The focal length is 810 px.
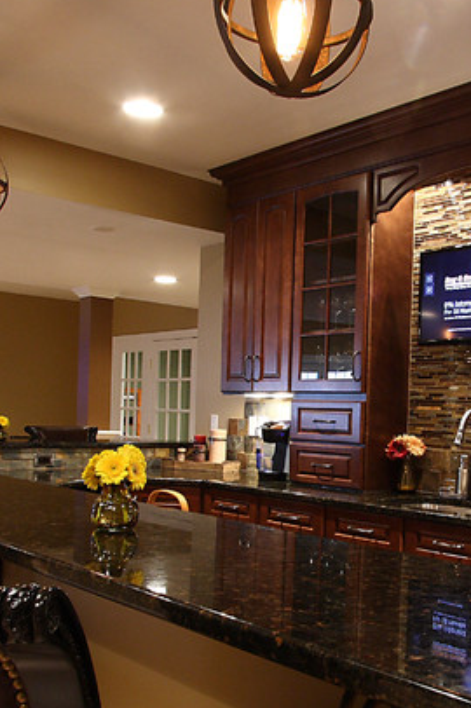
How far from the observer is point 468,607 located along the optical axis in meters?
0.94

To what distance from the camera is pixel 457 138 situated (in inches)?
150

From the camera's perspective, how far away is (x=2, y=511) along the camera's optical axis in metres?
1.78

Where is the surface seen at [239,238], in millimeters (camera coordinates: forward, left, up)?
(5168, -54, 703)

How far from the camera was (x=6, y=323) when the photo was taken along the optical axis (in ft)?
34.4

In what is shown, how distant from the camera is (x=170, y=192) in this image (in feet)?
17.8

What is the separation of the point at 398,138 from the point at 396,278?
0.70 metres

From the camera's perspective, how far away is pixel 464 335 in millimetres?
3887

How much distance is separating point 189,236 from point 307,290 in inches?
70.2

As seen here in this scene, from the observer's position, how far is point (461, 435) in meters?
3.69

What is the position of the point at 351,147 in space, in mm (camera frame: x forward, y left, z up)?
(4365, -637, 1080)

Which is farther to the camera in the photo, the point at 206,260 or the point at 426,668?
the point at 206,260

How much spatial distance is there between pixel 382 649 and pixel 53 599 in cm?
31

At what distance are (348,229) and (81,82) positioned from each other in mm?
1470

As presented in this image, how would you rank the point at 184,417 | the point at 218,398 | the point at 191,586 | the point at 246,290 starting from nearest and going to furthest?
the point at 191,586, the point at 246,290, the point at 218,398, the point at 184,417

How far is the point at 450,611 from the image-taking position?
92 centimetres

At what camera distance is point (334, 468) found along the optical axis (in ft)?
14.0

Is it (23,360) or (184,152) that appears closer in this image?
(184,152)

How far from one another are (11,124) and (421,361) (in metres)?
2.62

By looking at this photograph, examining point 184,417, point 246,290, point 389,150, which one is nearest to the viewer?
point 389,150

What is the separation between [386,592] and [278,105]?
11.5 feet

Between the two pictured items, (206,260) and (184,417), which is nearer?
(206,260)

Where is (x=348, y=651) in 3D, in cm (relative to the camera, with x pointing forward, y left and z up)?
(74, -11, -28)
